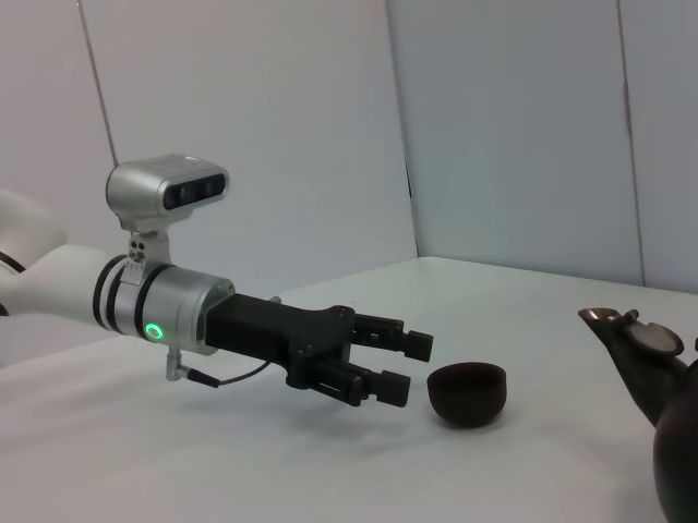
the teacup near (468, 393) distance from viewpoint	42.4 cm.
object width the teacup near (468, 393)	4.9 cm.
